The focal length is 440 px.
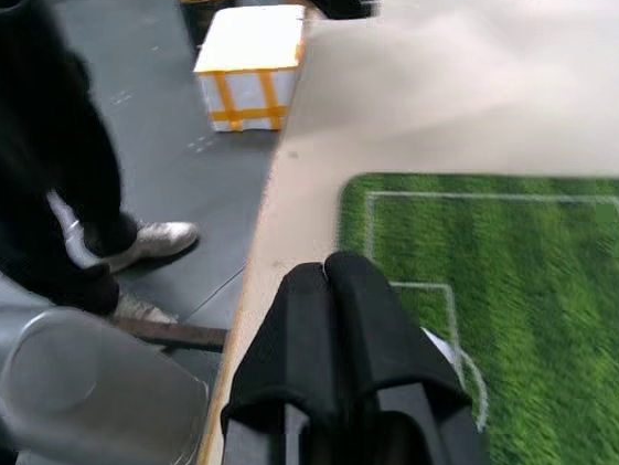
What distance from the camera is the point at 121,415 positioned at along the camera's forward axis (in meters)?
0.318

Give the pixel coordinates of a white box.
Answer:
(249,67)

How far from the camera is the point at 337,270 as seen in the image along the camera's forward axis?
0.084 m

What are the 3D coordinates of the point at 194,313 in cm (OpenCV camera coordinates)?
(-23.2, 16.3, 87.9)

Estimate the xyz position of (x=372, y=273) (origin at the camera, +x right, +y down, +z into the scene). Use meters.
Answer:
(0.012, 0.008, 0.081)

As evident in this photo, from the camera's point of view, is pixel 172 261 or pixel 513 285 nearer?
pixel 513 285

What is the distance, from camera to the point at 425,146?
0.725ft

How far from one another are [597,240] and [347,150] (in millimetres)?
118

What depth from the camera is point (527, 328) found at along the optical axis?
0.151 metres

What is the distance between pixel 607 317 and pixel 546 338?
0.081 feet

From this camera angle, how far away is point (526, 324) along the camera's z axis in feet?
0.499

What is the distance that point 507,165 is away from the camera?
208 millimetres

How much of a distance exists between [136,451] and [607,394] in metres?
0.326

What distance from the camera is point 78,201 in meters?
0.811

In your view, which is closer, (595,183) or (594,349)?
(594,349)

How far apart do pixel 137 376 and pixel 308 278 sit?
0.997ft

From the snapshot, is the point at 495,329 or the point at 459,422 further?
the point at 495,329

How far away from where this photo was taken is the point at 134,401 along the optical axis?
12.88 inches
